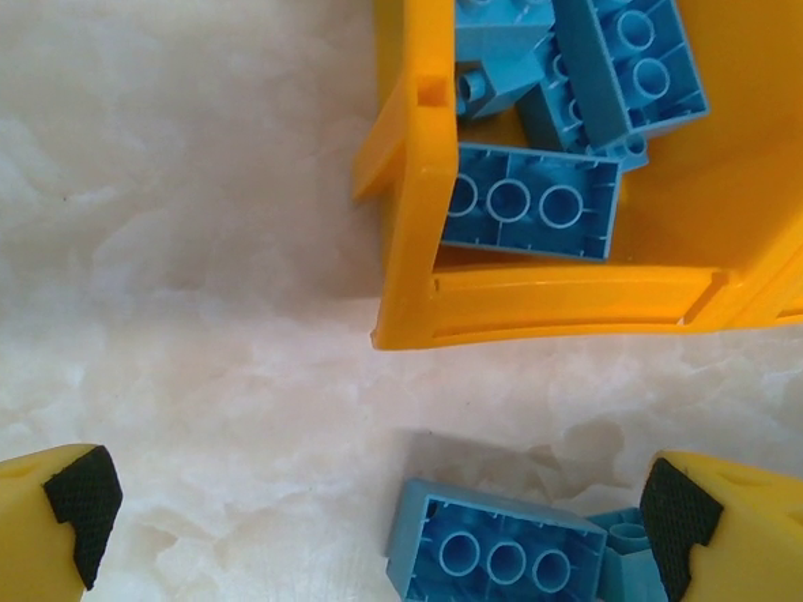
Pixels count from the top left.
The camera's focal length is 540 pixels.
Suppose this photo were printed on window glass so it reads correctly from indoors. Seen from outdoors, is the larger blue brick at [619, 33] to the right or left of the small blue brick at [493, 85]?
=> Left
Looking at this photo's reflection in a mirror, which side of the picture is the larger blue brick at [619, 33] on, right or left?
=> Left
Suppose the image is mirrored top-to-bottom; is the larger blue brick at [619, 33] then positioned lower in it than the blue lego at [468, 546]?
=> Yes
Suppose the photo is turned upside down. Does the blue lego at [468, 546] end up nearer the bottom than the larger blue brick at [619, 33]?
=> No
